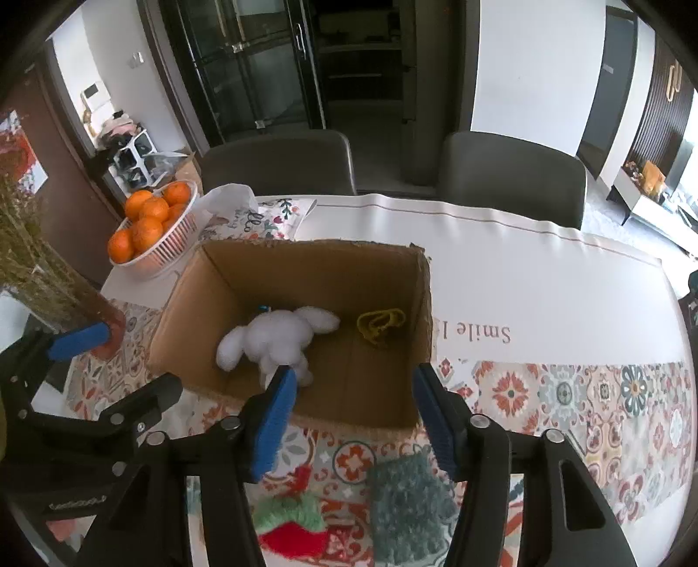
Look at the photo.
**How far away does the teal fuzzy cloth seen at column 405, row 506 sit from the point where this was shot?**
215 millimeters

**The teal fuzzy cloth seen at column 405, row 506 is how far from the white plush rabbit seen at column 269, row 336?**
236 millimeters

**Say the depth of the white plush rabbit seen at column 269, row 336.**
281 millimeters

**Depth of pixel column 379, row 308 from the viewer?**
299 millimeters

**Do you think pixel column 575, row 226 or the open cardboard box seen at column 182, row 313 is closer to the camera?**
The open cardboard box seen at column 182, row 313

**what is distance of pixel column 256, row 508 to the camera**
239 millimeters

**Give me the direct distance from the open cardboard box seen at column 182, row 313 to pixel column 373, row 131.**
2347 millimeters

